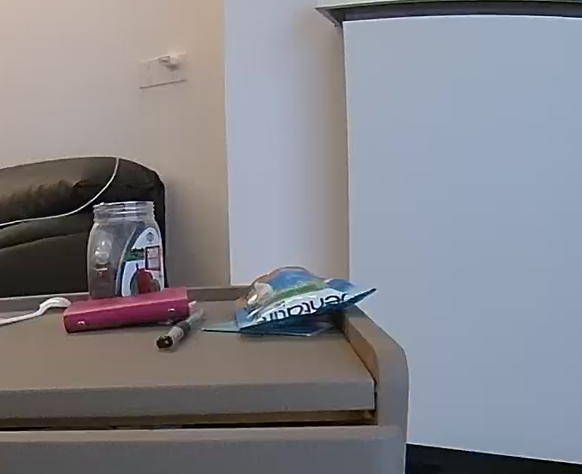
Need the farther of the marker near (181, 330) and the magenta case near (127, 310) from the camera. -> The magenta case
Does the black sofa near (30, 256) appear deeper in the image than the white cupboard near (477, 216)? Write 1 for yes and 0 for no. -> 1
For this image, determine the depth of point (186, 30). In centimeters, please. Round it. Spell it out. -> One hundred eighty-three centimetres
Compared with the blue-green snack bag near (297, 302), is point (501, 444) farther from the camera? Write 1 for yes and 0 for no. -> 1
